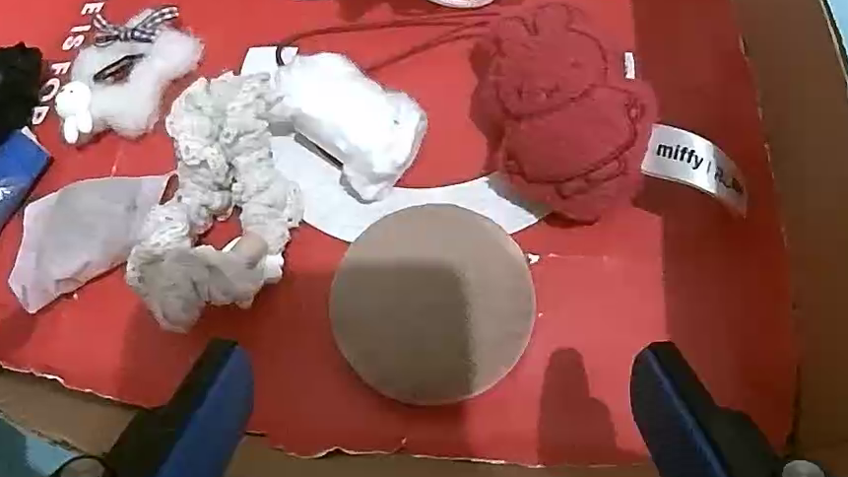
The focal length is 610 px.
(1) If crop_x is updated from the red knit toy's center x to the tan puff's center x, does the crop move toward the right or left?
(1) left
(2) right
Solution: 1
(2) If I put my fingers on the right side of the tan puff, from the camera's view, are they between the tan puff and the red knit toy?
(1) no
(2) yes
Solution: 2
